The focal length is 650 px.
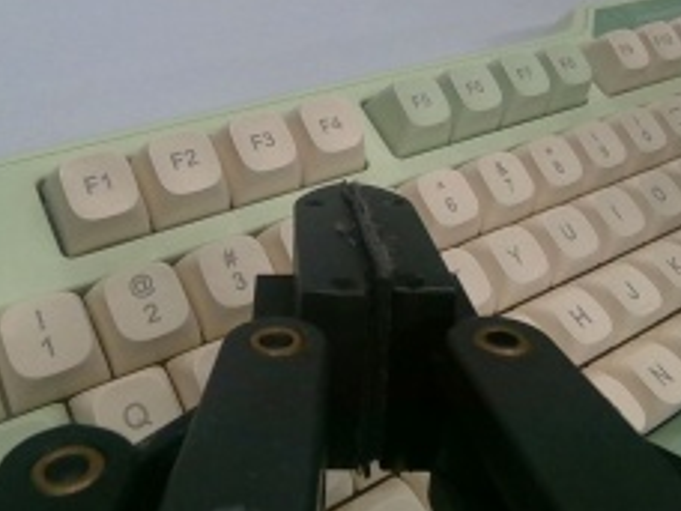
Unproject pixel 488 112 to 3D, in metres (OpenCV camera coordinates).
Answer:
(0.039, -0.039, 0.177)

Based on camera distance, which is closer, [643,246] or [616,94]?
[643,246]

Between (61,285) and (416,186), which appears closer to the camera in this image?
(61,285)

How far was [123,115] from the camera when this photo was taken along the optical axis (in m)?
0.187

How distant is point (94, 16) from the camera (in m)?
0.206

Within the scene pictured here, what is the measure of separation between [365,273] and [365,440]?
0.81 inches

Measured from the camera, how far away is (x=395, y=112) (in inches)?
6.53

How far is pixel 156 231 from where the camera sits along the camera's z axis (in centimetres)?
13.6

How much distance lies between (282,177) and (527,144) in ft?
0.226

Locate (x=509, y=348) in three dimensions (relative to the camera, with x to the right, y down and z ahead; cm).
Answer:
(1.9, 1.0, 7.6)

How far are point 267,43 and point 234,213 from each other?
0.104 m

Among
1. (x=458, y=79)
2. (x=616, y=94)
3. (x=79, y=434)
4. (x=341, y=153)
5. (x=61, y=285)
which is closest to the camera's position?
(x=79, y=434)

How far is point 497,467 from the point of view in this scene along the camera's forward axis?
63 mm

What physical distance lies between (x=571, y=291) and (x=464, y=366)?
0.317 ft

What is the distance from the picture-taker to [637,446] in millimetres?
60

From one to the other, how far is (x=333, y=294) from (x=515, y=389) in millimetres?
23

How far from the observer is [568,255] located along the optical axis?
0.536 ft

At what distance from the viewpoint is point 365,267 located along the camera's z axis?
83 millimetres

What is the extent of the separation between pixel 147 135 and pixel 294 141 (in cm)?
3.3

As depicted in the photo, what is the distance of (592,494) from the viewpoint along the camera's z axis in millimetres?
54

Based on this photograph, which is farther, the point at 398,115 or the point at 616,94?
the point at 616,94

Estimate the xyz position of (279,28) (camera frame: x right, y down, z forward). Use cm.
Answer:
(-2.2, -8.2, 23.0)

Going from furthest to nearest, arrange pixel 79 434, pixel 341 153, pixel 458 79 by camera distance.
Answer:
pixel 458 79 > pixel 341 153 > pixel 79 434
